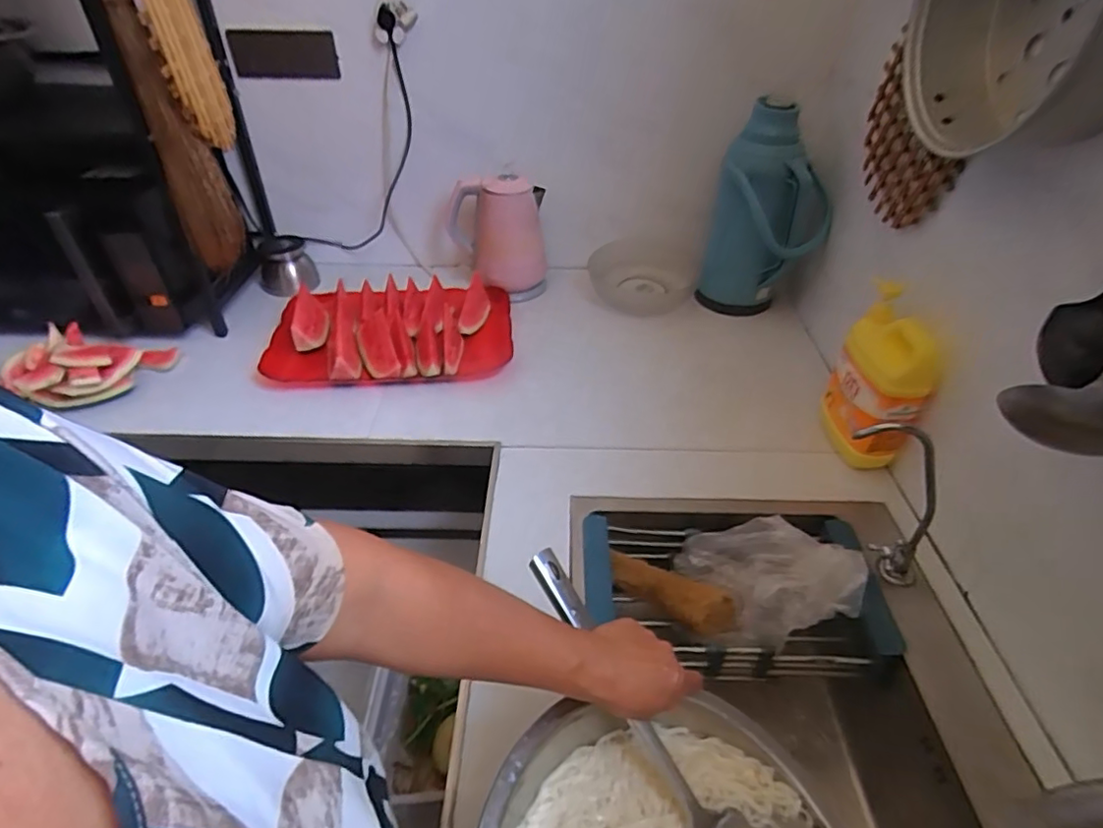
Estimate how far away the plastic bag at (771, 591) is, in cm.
72.7
